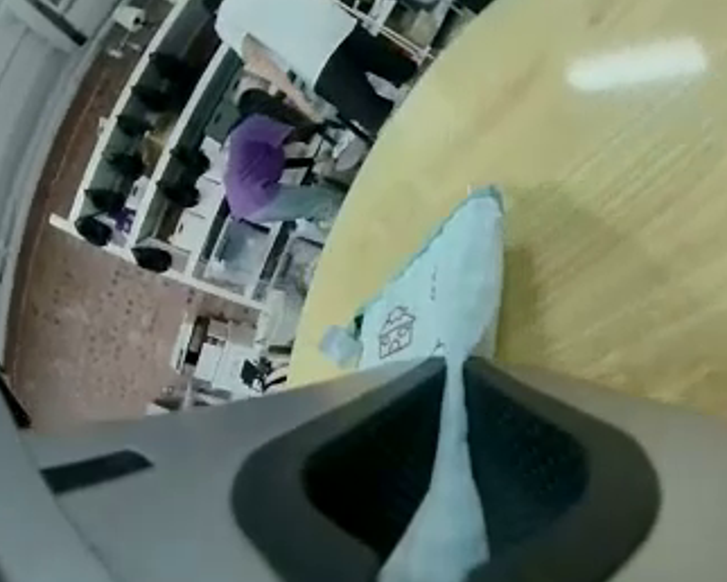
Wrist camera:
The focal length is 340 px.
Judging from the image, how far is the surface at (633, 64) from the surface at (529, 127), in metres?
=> It comes to 0.076 m.
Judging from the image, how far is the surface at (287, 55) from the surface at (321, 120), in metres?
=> It comes to 0.889 m.
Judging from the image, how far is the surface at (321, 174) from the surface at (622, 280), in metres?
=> It comes to 2.386 m.
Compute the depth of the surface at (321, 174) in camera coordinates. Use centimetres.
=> About 232.5 cm from the camera.
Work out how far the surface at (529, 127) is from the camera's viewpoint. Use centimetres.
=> About 17.7 cm from the camera.
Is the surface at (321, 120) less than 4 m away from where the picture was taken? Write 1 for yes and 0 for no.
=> 1
